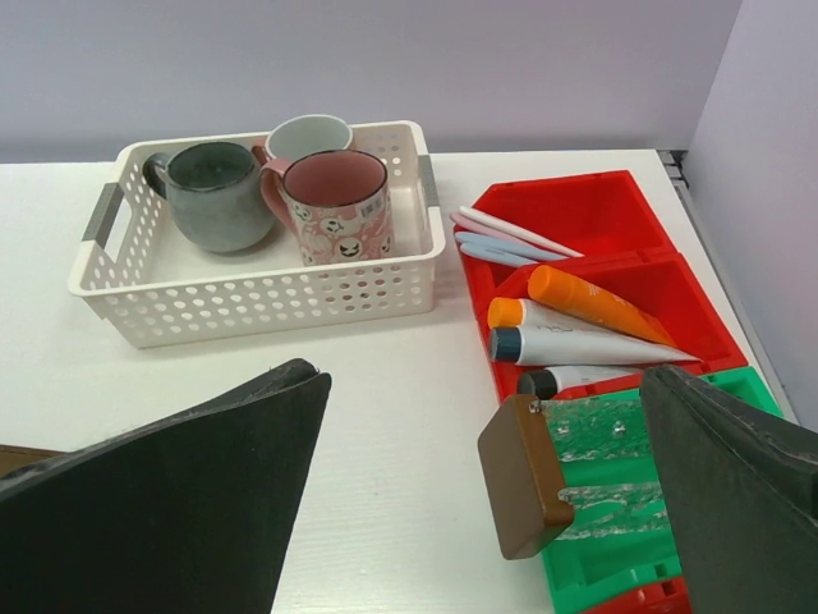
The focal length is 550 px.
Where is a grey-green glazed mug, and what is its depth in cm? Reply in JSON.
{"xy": [215, 197], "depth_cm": 49.6}
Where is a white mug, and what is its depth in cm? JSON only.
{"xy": [311, 134], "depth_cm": 53.1}
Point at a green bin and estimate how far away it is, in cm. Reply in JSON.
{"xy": [620, 539], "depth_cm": 37.5}
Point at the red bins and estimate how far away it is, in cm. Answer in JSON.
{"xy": [594, 192], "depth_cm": 55.7}
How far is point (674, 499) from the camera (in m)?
0.12
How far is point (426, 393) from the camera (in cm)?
46.8
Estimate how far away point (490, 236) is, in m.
0.53
